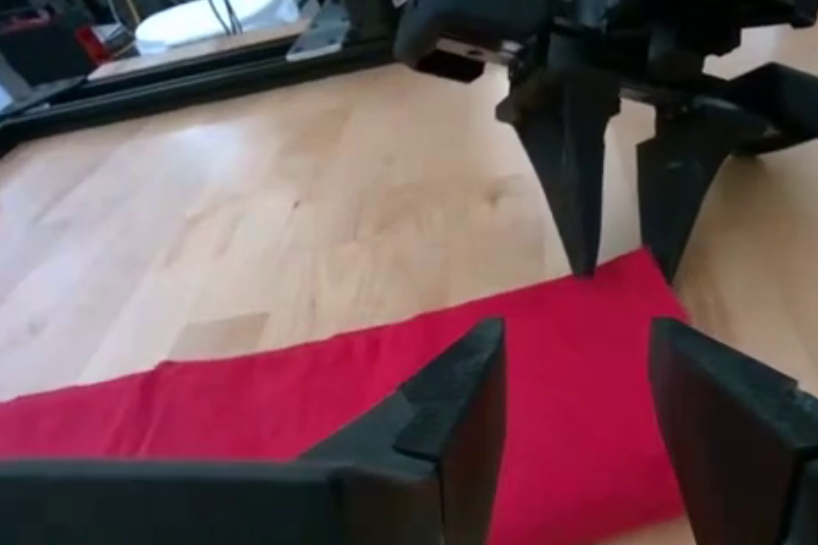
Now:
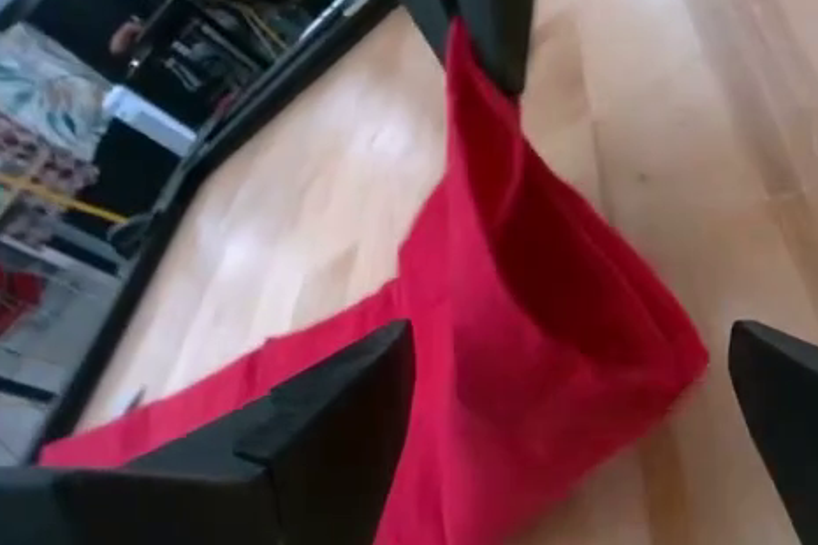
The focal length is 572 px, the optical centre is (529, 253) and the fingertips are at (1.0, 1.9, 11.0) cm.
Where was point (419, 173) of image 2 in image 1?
[358, 267]
